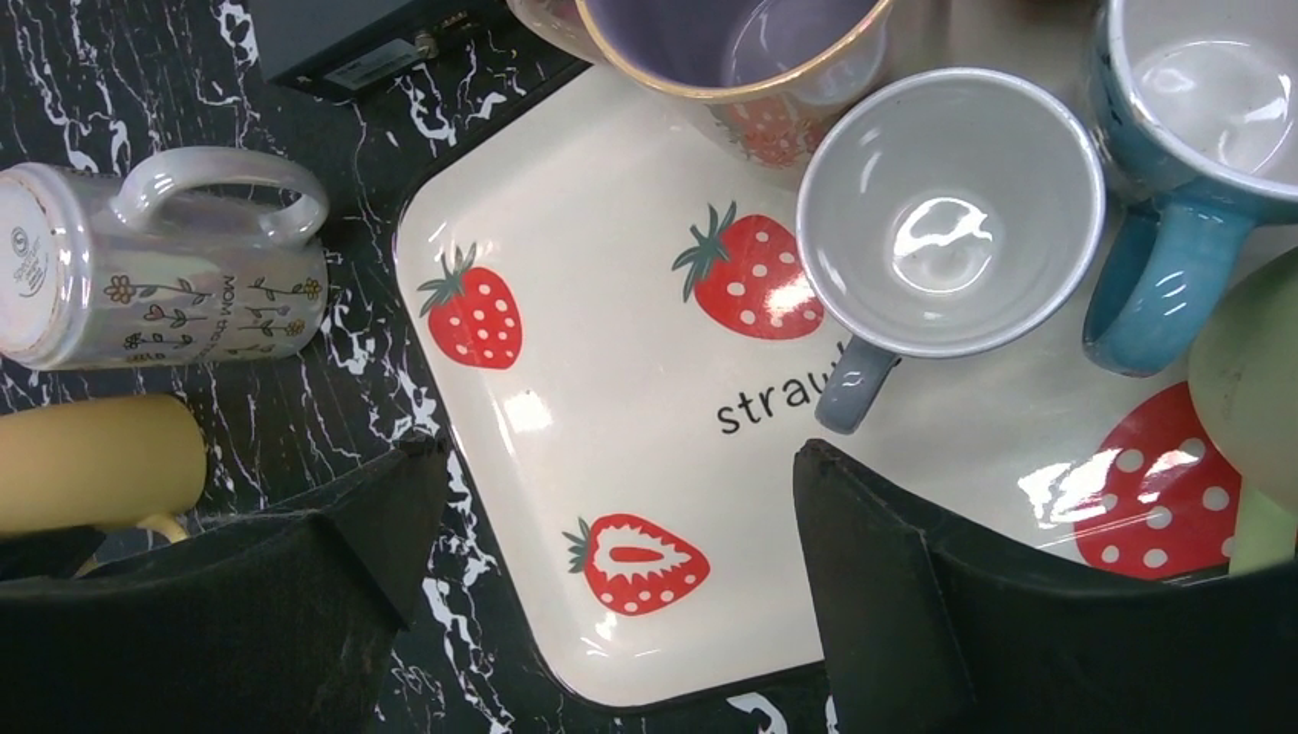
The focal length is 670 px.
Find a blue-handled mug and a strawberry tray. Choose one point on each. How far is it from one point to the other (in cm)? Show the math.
Blue-handled mug: pixel (980, 276), depth: about 21.2 cm
Strawberry tray: pixel (628, 390), depth: about 29.1 cm
Offset across the image: about 12.2 cm
Depth offset = 29.1 - 21.2 = 7.9 cm
Total distance = sqrt(offset across the image^2 + depth offset^2) = sqrt(12.2^2 + 7.9^2) = 14.5 cm
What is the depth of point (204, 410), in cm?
41.2
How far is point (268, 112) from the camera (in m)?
0.372
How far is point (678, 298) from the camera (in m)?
0.279
